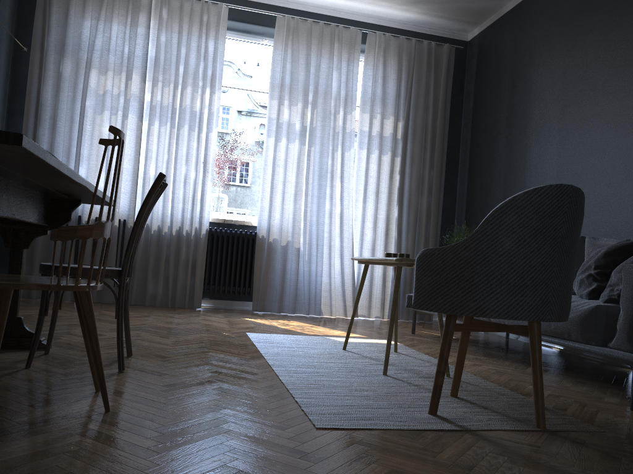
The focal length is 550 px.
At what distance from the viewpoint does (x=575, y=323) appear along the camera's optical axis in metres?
2.47

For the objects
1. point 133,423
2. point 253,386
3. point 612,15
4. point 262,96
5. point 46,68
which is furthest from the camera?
point 262,96

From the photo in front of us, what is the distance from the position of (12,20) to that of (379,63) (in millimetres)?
3294

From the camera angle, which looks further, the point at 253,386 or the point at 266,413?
the point at 253,386

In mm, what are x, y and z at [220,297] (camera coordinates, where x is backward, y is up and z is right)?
(-5129, -482, -900)

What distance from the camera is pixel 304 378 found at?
230cm

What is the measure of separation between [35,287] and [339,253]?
385 centimetres

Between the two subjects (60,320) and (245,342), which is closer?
(245,342)

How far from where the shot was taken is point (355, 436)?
1581 millimetres

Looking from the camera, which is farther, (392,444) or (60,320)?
(60,320)

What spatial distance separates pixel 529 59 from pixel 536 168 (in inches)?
38.9

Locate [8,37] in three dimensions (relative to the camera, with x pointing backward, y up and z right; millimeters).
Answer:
(-4644, 1768, -2611)

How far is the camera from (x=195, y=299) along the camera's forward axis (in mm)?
4867

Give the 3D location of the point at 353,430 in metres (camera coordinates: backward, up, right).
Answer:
(-1.63, -0.55, 0.11)

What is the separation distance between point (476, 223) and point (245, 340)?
2.94 m

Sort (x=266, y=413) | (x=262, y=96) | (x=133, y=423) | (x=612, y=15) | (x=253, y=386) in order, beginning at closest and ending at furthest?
1. (x=133, y=423)
2. (x=266, y=413)
3. (x=253, y=386)
4. (x=612, y=15)
5. (x=262, y=96)

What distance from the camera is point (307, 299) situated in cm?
507

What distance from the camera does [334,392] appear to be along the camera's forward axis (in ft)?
6.86

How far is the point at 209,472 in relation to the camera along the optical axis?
4.04 feet

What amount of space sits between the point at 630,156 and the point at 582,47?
104cm

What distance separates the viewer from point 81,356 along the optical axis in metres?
2.41

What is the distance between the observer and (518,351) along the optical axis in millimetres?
3733

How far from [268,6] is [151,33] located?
3.82 ft
